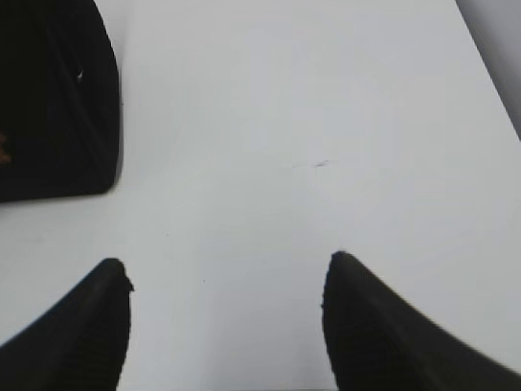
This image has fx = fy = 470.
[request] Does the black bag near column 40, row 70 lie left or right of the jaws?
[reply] left
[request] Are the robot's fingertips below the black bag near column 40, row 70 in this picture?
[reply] yes
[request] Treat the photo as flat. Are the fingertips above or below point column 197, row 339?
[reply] above
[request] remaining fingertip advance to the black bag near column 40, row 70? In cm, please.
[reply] 19.7cm
